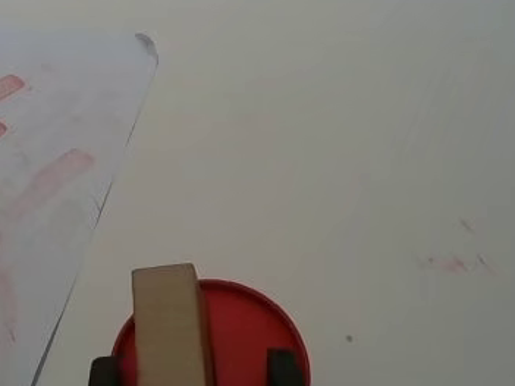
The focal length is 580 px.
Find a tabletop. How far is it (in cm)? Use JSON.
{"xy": [476, 264], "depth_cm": 20.3}
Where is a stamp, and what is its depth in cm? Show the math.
Location: (175, 352)
Edges: (137, 359), (209, 353)
Span in pixels = √((209 - 137)² + (359 - 353)²) = 72 px
Real span ≈ 1.9 cm
Distance = focal length · real span / span in pixels = 580 · 1.9 / 72 = 15.3 cm
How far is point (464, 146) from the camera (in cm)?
22.8
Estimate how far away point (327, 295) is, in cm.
19.9
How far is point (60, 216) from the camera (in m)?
0.218
